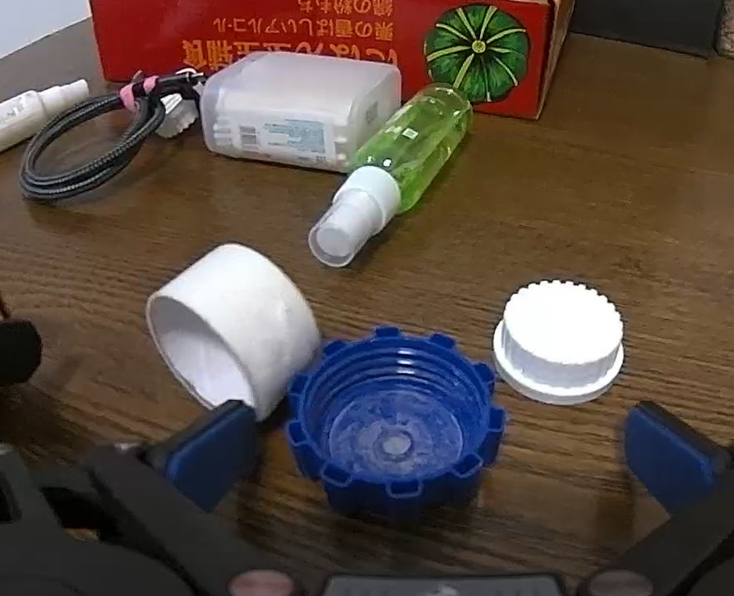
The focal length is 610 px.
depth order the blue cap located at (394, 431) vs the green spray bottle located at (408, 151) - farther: green spray bottle
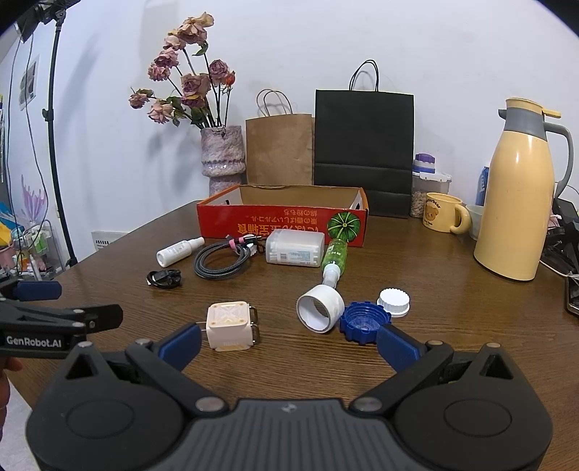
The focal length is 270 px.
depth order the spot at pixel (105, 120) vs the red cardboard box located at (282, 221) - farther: spot at pixel (105, 120)
